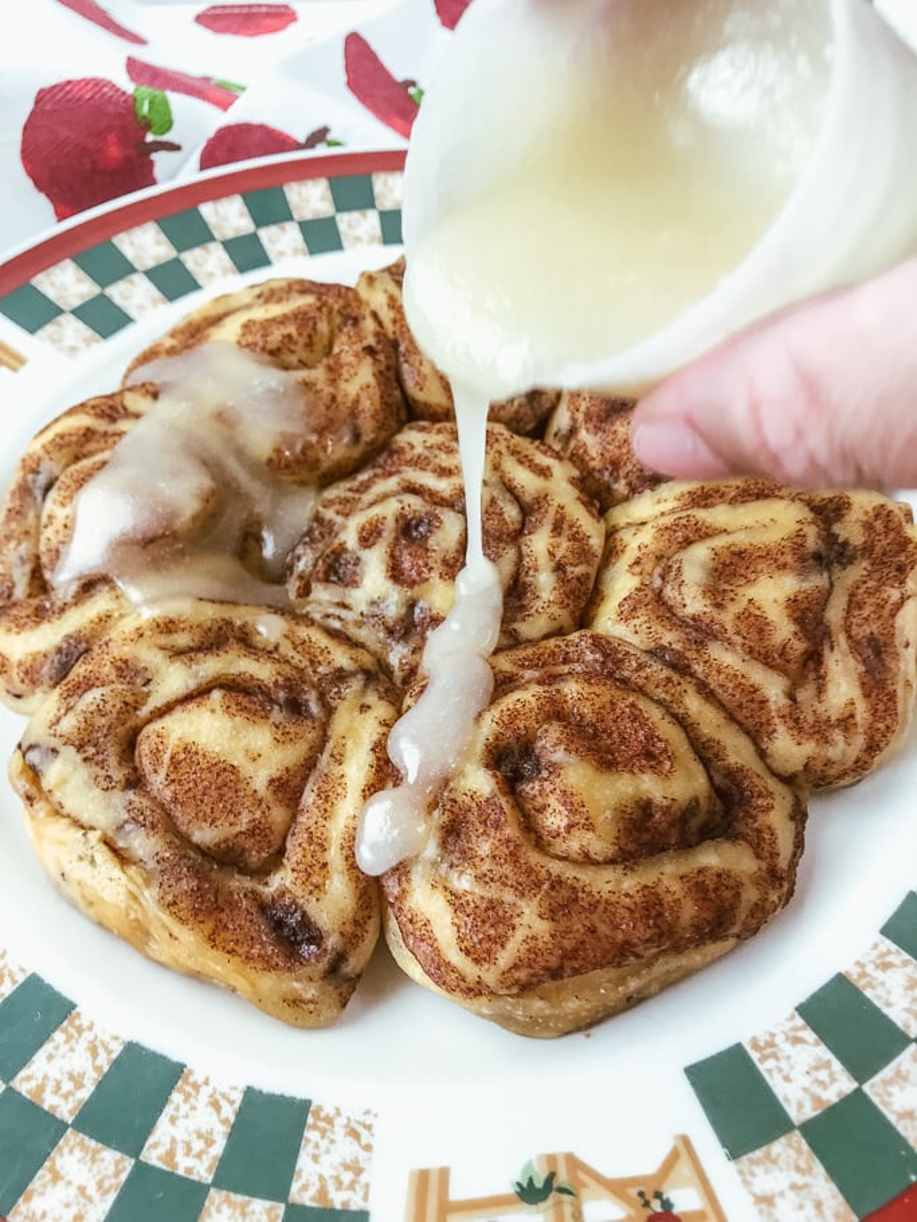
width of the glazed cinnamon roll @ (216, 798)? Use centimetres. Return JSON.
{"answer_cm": 6.9}
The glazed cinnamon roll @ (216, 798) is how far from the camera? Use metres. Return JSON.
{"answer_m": 0.293}
